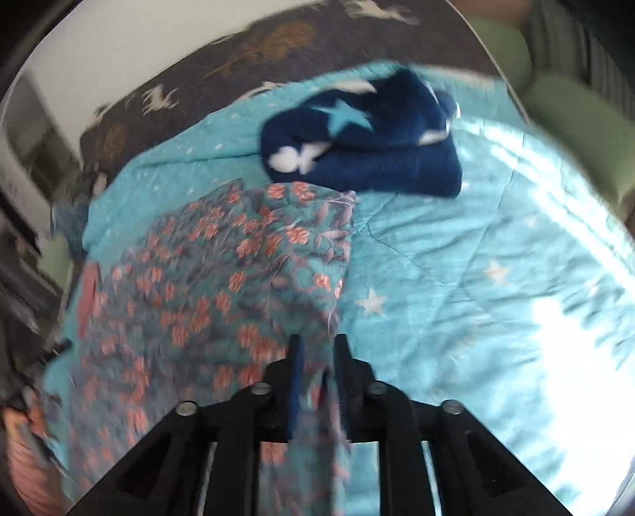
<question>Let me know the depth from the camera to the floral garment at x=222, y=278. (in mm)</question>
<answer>203</answer>
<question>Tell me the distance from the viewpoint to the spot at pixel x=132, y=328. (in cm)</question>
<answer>20.4</answer>
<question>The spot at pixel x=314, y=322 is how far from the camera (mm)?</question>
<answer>142</answer>
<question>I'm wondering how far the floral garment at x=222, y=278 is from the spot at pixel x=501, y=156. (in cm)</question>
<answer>39.1</answer>
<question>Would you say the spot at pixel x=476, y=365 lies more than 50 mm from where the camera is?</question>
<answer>Yep</answer>
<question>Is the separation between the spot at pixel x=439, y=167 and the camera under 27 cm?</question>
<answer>Yep</answer>
